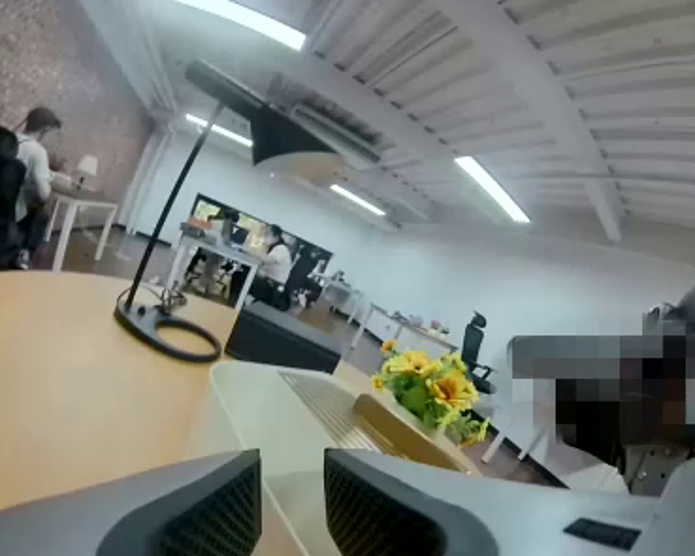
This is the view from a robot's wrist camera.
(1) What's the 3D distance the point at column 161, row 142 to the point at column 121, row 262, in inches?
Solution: 114.9 in.
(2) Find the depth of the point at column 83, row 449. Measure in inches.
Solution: 6.3 in.
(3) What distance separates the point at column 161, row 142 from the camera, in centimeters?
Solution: 438.3 cm.
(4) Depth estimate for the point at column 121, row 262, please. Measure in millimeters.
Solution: 2836 mm.
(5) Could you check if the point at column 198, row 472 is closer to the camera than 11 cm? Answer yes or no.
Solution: Yes.
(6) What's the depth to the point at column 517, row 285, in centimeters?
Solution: 385.9 cm.
